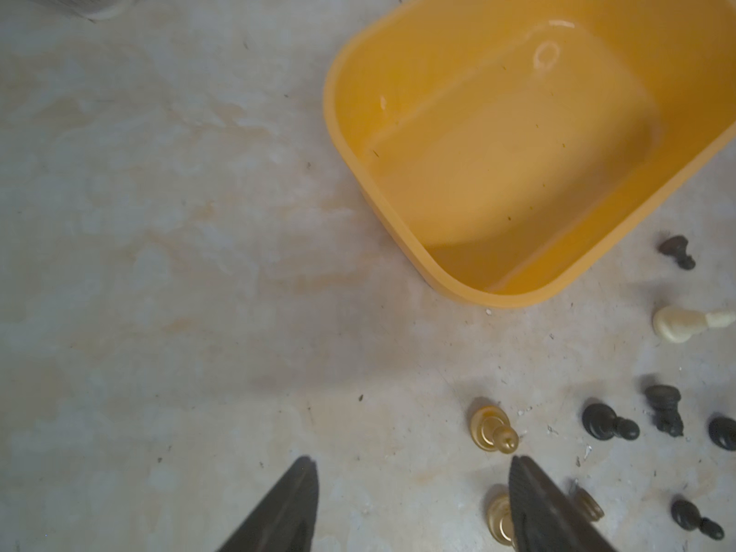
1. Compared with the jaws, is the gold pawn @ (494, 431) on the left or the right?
right
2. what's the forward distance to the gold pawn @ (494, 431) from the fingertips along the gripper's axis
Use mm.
60 mm
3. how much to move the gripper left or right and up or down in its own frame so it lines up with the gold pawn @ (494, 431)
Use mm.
right: 53 mm, then down: 60 mm
